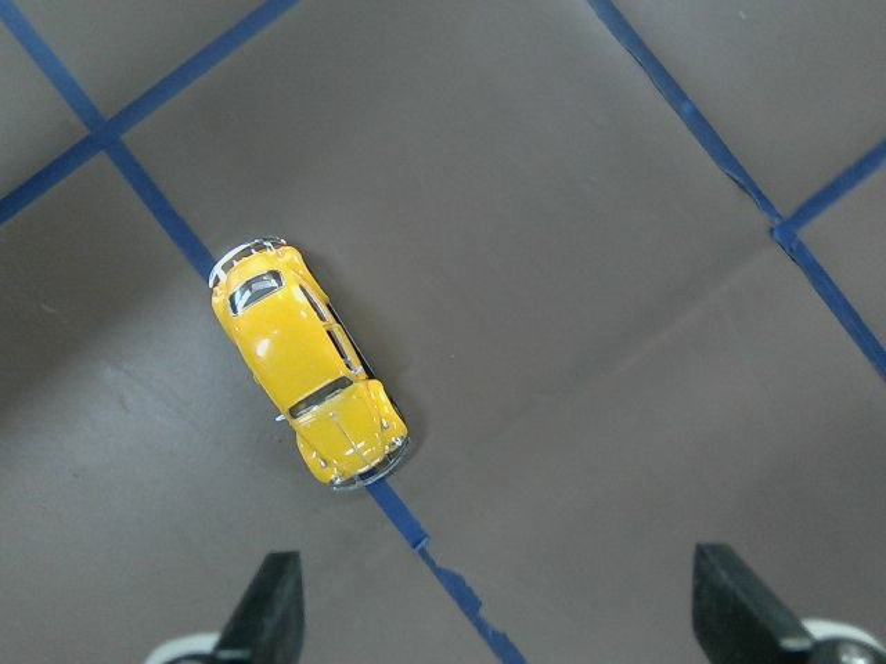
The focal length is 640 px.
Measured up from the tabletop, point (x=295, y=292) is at 4 cm.
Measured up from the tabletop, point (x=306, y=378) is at 4 cm.
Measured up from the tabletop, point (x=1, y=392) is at 0 cm.
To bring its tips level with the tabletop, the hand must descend 16 cm.
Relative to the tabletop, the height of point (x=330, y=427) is 3 cm.
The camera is 32 cm above the tabletop.
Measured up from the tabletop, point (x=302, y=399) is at 4 cm.
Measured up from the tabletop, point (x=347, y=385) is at 4 cm.
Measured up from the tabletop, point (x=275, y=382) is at 4 cm.
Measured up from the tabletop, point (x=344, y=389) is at 4 cm.
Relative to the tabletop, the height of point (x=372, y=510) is 0 cm.
